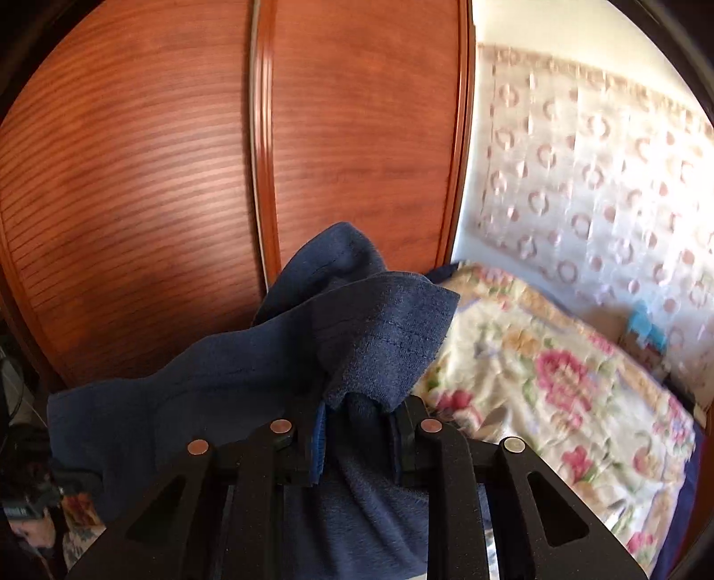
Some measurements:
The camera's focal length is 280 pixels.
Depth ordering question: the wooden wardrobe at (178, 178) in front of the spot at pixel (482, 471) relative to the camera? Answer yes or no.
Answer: No.
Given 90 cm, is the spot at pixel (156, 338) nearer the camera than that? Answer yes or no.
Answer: Yes.
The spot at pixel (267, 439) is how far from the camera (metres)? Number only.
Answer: 0.070
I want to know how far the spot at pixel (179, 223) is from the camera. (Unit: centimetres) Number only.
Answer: 41.8
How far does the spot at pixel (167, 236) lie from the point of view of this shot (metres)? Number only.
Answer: 0.412
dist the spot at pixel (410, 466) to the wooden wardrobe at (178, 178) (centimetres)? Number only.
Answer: 51.0
